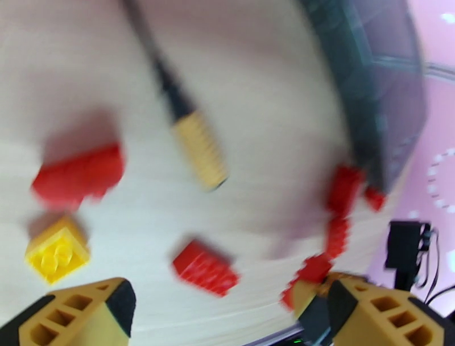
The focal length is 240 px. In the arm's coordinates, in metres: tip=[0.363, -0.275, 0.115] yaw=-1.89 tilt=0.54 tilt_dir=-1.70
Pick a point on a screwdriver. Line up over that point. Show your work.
Screwdriver: at (201, 148)
Spot straight below the gripper: (160, 196)
Error right in the image ≈ 0.026 m
Error up in the image ≈ 0.038 m
Image right, in the arm's axes = (cos(yaw), sin(yaw)) = (cos(-1.89), sin(-1.89)) = (-0.314, -0.949)
Image up, in the arm's axes = (-sin(yaw), cos(yaw)) = (0.949, -0.314)
Move = error right × image right + error up × image up = 0.026 × (-0.314, -0.949) + 0.038 × (0.949, -0.314) = (0.028, -0.037) m
New position = tip + move = (0.363, -0.275) + (0.028, -0.037) = (0.391, -0.312) m
Distance to move = √(0.028² + (-0.037)²) = 0.046 m
Lined up before the move (within 0.02 m)? 0.046 ≥ 0.02, so no
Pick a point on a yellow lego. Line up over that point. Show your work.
Yellow lego: at (59, 251)
Spot straight below the gripper: (160, 196)
Error right in the image ≈ -0.085 m
Error up in the image ≈ -0.016 m
Image right, in the arm's axes = (cos(yaw), sin(yaw)) = (cos(-1.89), sin(-1.89)) = (-0.314, -0.949)
Image up, in the arm's axes = (-sin(yaw), cos(yaw)) = (0.949, -0.314)
Move = error right × image right + error up × image up = -0.085 × (-0.314, -0.949) + (-0.016) × (0.949, -0.314) = (0.012, 0.086) m
New position = tip + move = (0.363, -0.275) + (0.012, 0.086) = (0.375, -0.189) m
Distance to move = √(0.012² + 0.086²) = 0.087 m
Lined up before the move (within 0.02 m)? 0.087 ≥ 0.02, so no
